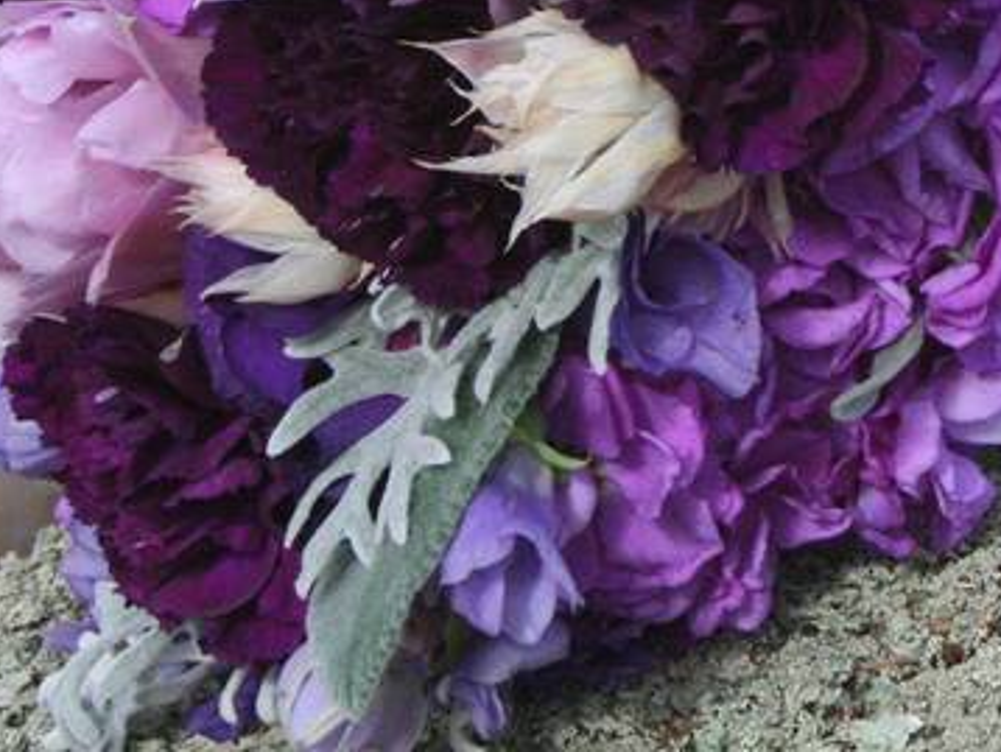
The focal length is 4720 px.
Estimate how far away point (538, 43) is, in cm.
69.7
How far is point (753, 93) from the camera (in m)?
0.696
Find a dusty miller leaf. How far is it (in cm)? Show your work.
Location: (420, 445)
Edges: (314, 647), (588, 227)
Size in pixels = √((588 - 314)² + (647 - 227)²) = 501 px
True size ≈ 7.5 cm
Distance = focal length × true size / size in pixels = 4720 × 7.5 / 501 = 70.7 cm
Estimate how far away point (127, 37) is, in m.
0.716
